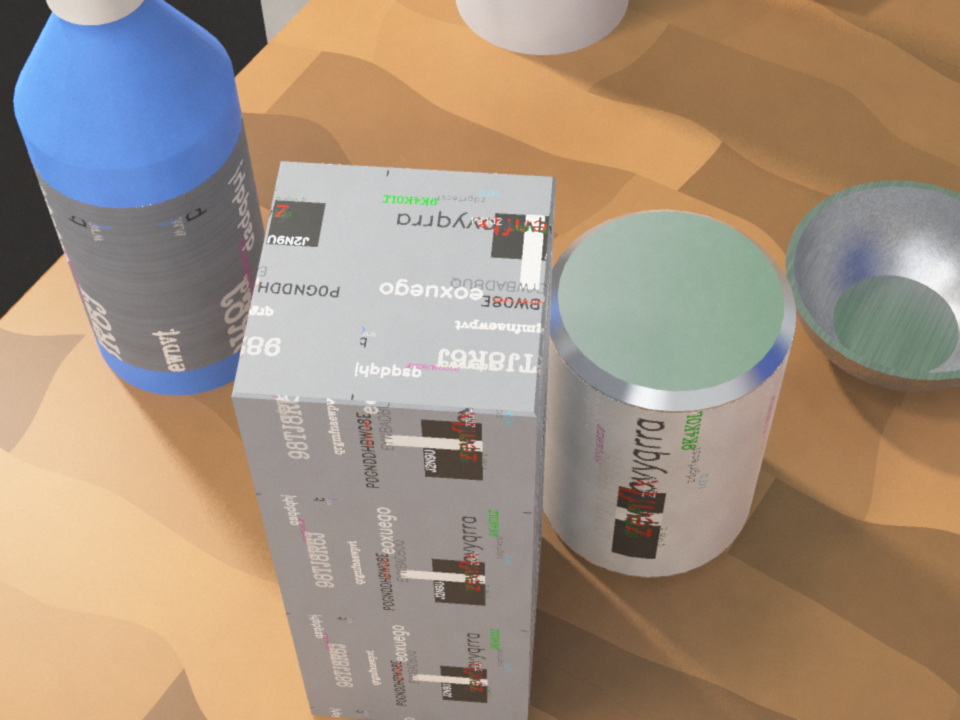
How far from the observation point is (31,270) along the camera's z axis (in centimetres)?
103.1

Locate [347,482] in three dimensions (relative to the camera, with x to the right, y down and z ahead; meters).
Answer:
(-0.032, 0.030, 0.389)

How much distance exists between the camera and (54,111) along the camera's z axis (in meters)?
0.482

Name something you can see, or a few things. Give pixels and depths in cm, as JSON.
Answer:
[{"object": "box", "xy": [403, 432], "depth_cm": 36.8}, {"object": "can", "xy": [661, 388], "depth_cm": 45.2}]

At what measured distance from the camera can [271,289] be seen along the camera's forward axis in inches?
14.91

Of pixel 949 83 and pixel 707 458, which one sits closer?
pixel 707 458

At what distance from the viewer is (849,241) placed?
23.74 inches

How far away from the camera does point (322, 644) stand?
46.8 cm

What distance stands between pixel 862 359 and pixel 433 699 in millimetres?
187

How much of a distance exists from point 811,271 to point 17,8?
523 mm

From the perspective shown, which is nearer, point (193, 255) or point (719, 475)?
point (719, 475)

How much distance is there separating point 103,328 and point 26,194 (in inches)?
18.16

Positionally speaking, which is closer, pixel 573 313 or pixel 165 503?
pixel 573 313

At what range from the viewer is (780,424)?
0.575m

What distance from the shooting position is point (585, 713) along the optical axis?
0.513 meters

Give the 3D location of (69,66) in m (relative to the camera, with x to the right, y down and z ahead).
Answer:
(-0.121, -0.086, 0.474)

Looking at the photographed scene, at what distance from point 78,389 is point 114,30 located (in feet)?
0.541

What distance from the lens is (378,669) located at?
47.9cm
